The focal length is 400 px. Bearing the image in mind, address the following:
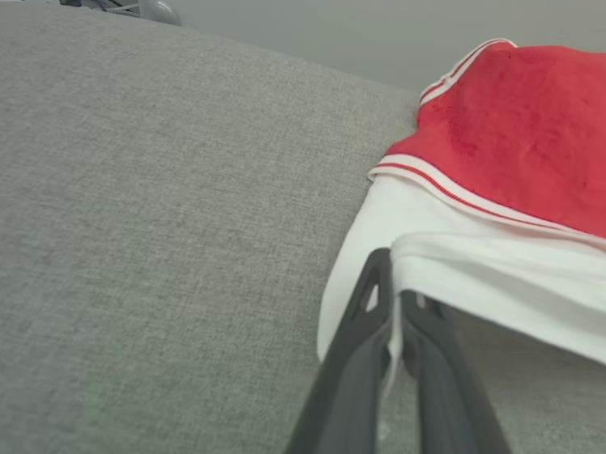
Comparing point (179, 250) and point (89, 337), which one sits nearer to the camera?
point (89, 337)

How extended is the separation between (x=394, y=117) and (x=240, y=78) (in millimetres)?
88

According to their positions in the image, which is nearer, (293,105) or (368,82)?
(293,105)

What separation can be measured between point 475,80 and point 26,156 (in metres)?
0.217

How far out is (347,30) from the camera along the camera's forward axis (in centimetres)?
45.7

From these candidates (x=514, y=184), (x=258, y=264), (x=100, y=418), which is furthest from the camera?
(x=514, y=184)

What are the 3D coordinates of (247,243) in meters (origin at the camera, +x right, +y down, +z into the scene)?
(-0.020, 0.006, 0.153)

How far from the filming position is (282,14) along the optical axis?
18.50 inches

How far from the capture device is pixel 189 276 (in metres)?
0.143

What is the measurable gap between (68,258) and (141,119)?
0.078m

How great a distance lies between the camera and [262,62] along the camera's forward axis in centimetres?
24.8

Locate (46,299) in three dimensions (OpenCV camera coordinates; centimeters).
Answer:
(-7.7, 2.2, 13.5)

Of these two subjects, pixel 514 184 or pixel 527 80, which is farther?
pixel 527 80

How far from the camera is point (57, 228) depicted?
152mm

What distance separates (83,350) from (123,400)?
20mm

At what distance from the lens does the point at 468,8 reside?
39.6 cm

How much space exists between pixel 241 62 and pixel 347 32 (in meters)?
0.265

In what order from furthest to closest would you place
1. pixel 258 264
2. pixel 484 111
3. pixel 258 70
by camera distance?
pixel 258 70 → pixel 484 111 → pixel 258 264

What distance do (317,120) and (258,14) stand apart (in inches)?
13.17

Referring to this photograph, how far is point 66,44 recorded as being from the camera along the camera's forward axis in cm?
23.4

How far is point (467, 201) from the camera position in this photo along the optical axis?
16.7cm

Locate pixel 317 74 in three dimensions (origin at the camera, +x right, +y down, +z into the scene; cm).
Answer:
(1.0, -9.3, 24.5)

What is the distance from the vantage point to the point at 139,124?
192mm
